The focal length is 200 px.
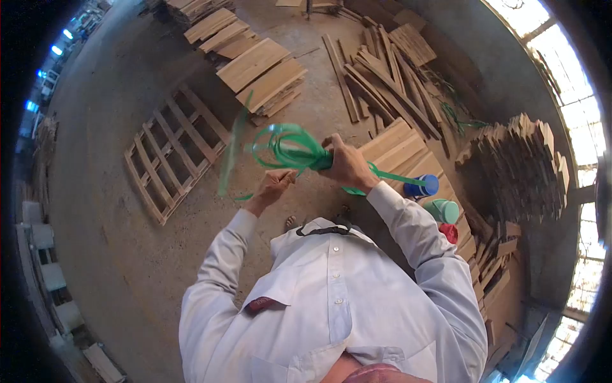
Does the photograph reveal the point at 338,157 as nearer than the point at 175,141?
Yes

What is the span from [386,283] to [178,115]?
6.728 ft

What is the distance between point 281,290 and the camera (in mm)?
271

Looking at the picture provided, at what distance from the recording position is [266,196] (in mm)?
490

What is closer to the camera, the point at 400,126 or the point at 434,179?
the point at 434,179

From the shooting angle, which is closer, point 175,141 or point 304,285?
point 304,285

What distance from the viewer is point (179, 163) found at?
1422mm

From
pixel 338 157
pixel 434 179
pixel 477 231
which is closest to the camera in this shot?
pixel 338 157

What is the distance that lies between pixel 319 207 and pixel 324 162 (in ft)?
3.59

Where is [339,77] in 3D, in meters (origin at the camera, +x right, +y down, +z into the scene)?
(0.253, -1.143, 1.545)

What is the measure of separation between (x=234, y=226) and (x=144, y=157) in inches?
73.90

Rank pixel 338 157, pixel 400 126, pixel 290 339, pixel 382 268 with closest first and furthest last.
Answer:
1. pixel 290 339
2. pixel 382 268
3. pixel 338 157
4. pixel 400 126

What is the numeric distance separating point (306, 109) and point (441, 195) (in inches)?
51.87

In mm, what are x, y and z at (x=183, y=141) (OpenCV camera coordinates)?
(-1159, -538, 1430)

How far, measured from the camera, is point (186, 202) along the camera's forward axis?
142.9 centimetres

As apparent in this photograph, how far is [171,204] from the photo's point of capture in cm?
140.7

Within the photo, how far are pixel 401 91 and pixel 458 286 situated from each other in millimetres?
1835

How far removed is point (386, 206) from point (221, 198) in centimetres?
139.6

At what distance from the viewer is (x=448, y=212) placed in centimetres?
95.8

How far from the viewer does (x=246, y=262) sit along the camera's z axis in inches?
57.88

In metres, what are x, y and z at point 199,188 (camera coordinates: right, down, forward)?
(-0.933, -0.101, 1.431)

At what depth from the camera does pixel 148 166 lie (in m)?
1.41

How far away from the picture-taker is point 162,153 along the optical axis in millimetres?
1423
